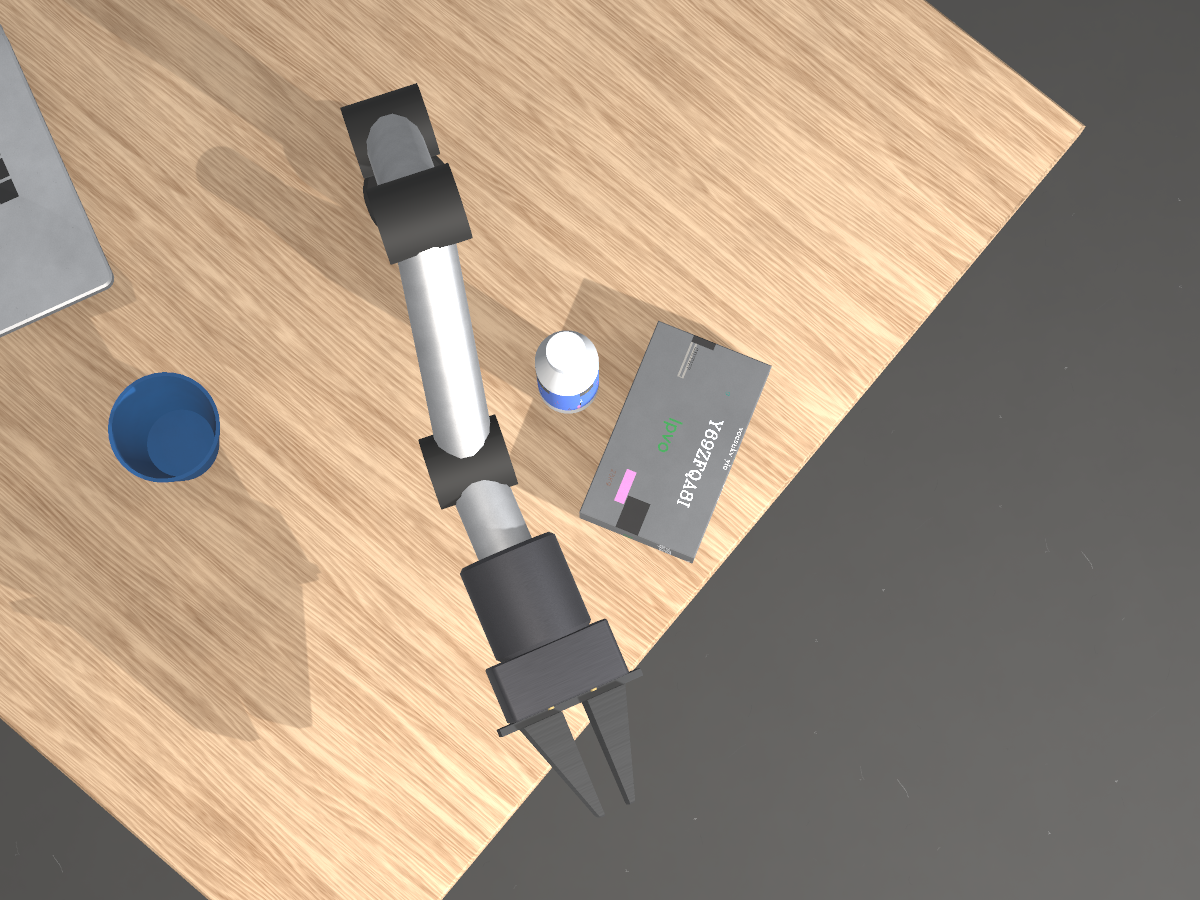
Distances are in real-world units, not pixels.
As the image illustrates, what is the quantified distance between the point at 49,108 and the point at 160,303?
0.189 m

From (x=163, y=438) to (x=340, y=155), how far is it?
0.889 ft

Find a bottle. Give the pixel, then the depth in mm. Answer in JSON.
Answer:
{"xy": [567, 371], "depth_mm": 1777}

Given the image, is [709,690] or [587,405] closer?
[587,405]

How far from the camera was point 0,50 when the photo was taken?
1937mm

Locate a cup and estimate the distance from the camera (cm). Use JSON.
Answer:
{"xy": [165, 428], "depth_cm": 189.5}

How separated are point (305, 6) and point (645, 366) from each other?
0.417m

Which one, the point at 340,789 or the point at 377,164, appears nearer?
the point at 377,164

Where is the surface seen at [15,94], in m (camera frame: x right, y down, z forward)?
(-0.474, -0.289, 1.931)

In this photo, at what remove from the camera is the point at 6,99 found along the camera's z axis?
1.930 metres

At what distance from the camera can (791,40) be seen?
76.77 inches

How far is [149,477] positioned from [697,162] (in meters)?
0.508

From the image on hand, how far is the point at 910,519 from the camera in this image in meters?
2.569

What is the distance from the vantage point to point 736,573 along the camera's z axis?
256.0 centimetres

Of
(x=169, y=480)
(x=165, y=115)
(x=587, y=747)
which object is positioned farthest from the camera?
(x=587, y=747)

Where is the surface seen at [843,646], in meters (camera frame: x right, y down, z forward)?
(0.261, 0.210, 2.547)

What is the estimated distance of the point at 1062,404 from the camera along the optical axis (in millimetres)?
2589

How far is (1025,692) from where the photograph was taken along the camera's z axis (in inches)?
99.97

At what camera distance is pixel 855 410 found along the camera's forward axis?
258.9cm
